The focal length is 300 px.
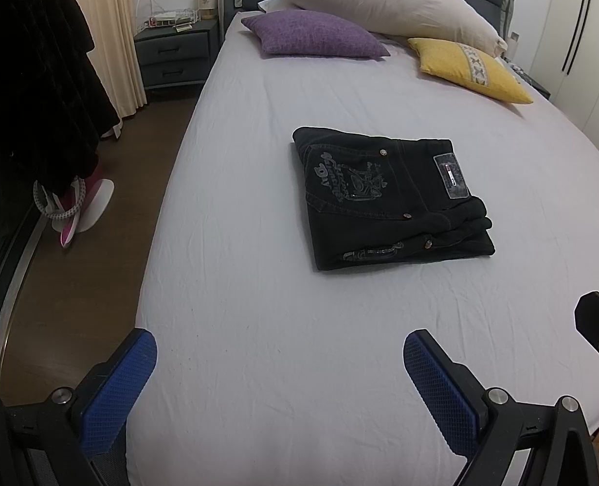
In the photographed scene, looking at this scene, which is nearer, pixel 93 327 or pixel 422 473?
pixel 422 473

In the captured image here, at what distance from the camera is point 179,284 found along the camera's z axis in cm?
34.7

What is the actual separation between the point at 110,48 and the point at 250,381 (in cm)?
182.0

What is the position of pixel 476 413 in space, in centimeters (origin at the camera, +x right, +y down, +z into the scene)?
(5.1, 4.8, 6.5)

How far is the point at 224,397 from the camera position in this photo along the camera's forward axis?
273 mm

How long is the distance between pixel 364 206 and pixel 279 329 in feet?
0.70

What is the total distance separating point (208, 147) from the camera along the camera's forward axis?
521 millimetres

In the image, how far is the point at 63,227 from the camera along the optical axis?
981mm

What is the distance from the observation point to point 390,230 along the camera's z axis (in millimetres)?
389

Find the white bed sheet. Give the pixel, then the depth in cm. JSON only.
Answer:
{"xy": [289, 321], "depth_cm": 33.4}

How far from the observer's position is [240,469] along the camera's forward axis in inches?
8.96

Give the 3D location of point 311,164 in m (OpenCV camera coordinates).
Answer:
(0.018, -0.117, 0.443)

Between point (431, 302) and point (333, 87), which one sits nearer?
point (431, 302)

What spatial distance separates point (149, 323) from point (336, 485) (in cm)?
27.4

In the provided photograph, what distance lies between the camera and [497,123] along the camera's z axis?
2.527 ft

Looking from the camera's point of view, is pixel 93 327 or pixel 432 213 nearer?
pixel 432 213

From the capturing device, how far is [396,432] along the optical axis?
264 mm

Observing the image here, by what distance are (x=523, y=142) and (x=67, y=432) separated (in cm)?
111.3
